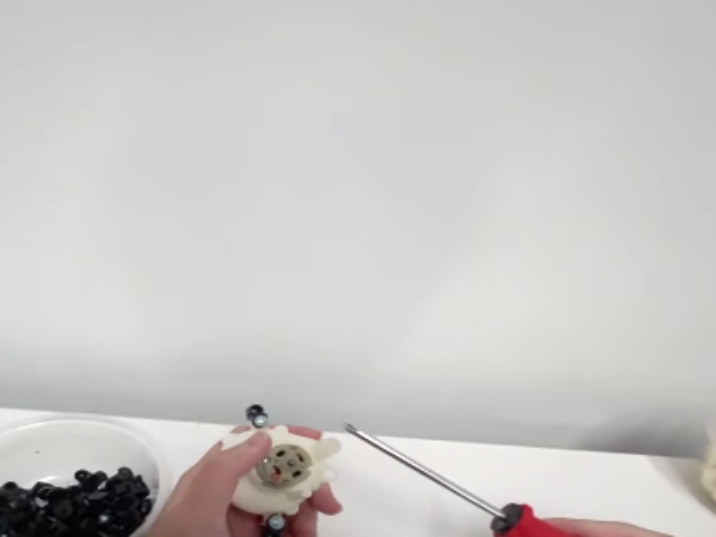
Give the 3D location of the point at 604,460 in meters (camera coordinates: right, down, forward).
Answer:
(0.195, 0.207, 0.464)

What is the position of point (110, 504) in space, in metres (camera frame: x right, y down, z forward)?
(-0.148, 0.187, 0.305)

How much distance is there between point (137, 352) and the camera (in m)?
0.46

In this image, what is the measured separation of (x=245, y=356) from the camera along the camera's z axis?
46.9cm

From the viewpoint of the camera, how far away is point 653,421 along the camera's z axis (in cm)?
56.4

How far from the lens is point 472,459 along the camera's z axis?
445mm

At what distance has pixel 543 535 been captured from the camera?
27.7 centimetres

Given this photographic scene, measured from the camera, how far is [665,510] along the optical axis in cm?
41.8

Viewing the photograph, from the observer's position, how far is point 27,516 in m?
0.29

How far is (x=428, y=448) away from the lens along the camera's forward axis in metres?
0.45

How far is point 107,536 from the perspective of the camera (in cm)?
29.7
